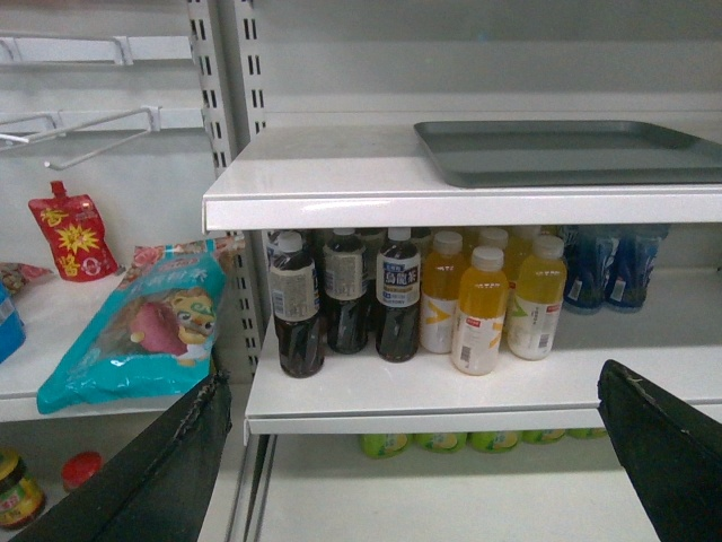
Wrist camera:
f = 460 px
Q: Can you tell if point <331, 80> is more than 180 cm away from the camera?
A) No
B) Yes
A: A) No
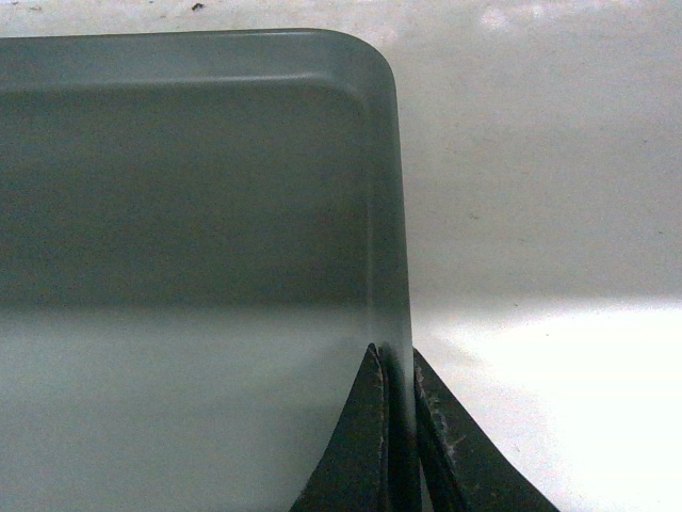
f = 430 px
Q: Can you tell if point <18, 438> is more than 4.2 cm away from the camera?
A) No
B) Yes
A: B) Yes
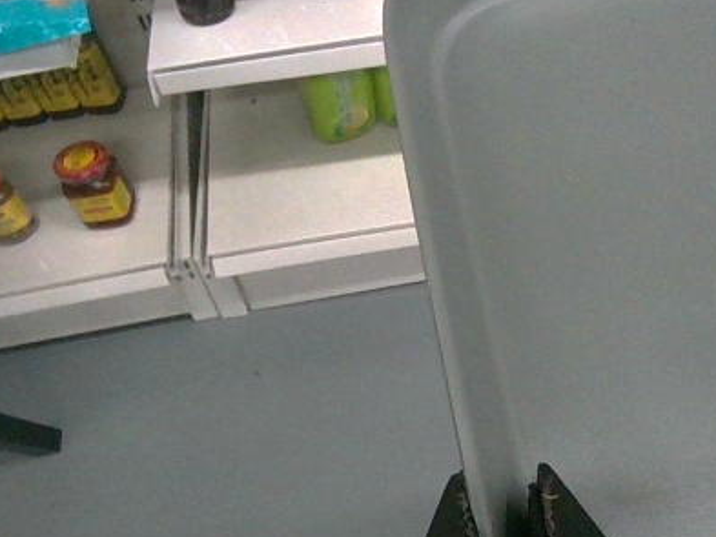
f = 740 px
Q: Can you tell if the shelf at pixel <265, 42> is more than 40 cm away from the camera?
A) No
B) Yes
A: B) Yes
